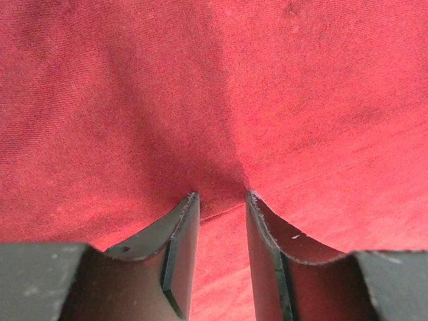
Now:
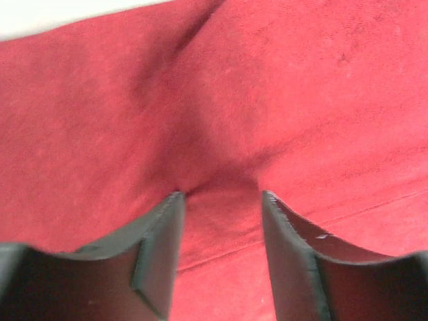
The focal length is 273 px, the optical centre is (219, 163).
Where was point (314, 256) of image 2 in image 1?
on the gripper
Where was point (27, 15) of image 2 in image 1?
out of view
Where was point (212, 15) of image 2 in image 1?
out of view
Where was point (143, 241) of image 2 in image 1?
on the gripper
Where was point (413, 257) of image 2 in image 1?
on the gripper
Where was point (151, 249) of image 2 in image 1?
on the gripper
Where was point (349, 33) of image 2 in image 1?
out of view
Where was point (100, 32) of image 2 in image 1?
out of view
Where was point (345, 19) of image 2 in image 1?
out of view
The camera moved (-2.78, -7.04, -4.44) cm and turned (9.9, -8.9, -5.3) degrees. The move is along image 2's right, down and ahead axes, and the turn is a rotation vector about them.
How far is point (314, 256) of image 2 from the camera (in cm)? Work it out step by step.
Same point in image 1: it moves with the camera, so can't triangulate
Depth by eye ≈ 6.4 cm
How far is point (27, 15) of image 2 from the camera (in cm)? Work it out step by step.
Same point in image 1: out of view, so can't triangulate
Depth by eye ≈ 12.0 cm
